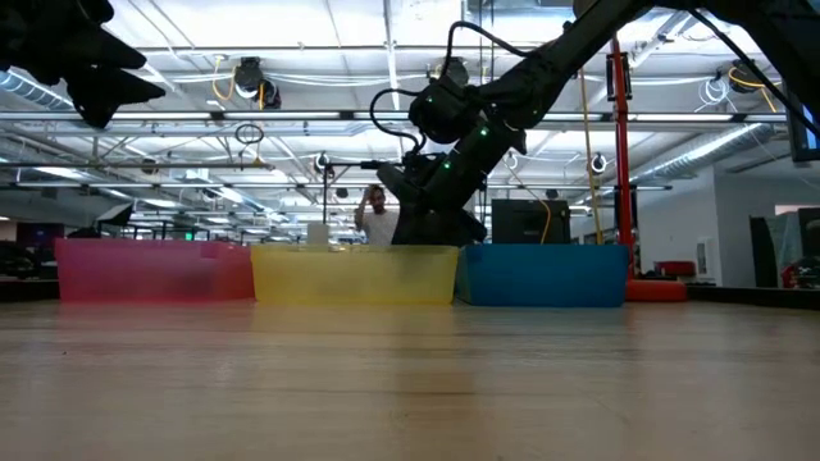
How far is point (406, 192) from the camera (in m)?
0.479
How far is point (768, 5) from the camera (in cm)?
41.4
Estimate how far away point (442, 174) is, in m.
0.519
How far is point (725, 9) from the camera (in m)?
0.457
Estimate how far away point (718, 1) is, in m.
0.460
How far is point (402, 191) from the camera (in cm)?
47.5
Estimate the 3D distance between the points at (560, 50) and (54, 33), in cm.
49.5
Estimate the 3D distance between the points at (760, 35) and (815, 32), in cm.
4.6
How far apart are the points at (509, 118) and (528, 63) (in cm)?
6.5
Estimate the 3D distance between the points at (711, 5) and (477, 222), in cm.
36.2
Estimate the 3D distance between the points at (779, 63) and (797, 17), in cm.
4.3
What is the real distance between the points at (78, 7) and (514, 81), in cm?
42.1
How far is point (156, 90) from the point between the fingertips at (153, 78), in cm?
2.2
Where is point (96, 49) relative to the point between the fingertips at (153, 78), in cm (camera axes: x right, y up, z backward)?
-2.5, 1.2, 3.8
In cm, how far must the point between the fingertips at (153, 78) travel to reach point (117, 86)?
5.0
